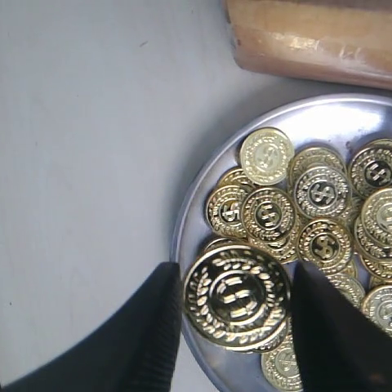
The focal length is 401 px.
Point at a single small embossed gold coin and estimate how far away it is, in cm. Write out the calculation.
Pixel: (237, 301)
Opposite edges: (235, 349), (237, 244)
Size in pixels = sqrt((237 - 235)^2 + (349 - 244)^2) = 105 px
Actual size ≈ 3.4 cm
Distance = focal length * actual size / size in pixels = 401 * 3.4 / 105 = 13.0 cm
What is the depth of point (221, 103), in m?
0.257
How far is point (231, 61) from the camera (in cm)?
25.7
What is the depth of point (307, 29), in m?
0.164
